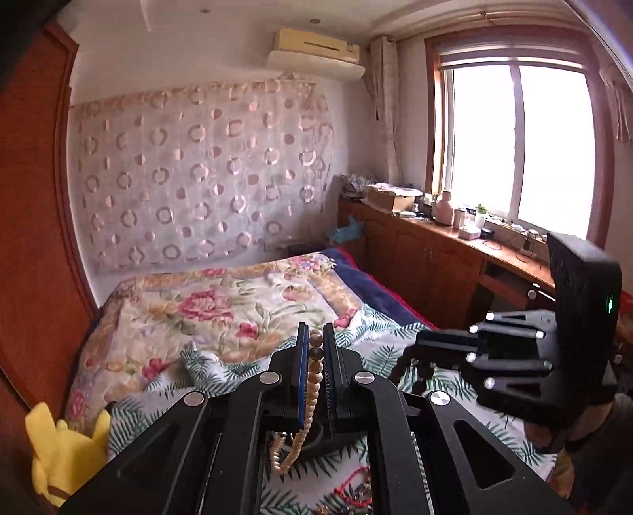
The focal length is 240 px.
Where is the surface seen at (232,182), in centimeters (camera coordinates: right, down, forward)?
(-67.5, -70.6, 180.6)

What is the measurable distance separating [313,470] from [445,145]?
2.169 metres

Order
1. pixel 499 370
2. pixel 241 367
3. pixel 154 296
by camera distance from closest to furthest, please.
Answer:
1. pixel 499 370
2. pixel 241 367
3. pixel 154 296

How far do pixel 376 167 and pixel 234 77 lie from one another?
1.528m

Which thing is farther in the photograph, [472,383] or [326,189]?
[326,189]

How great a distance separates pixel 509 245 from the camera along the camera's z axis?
120.6 centimetres

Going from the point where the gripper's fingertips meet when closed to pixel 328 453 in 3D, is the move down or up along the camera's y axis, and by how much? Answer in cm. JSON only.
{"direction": "down", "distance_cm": 21.7}

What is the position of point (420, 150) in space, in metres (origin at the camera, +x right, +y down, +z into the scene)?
(0.887, -1.009, 1.750)

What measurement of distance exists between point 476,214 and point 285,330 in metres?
1.433

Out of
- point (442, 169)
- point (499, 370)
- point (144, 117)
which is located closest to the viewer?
point (499, 370)

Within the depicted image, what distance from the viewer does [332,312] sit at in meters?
1.034

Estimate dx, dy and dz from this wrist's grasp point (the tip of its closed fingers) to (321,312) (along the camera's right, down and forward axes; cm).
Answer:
(2.2, 14.8, 90.4)

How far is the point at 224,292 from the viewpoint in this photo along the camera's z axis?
1.161 metres

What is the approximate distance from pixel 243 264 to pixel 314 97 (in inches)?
64.23

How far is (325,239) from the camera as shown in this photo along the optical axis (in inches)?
90.45

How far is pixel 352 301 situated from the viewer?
1106mm

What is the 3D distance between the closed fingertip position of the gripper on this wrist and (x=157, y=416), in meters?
0.360

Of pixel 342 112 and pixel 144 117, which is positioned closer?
pixel 144 117

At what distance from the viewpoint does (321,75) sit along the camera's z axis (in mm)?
1680

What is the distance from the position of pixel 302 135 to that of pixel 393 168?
0.850 m

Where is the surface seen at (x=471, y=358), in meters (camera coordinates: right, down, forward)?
(0.106, 0.061, 0.133)

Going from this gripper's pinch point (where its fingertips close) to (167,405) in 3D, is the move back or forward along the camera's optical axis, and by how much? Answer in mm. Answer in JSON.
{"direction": "forward", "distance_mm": 172}

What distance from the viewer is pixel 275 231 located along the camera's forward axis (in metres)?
2.132

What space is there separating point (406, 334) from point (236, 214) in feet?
5.828

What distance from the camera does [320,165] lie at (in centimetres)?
205.2

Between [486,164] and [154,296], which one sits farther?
[486,164]

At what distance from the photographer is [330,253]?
5.192 feet
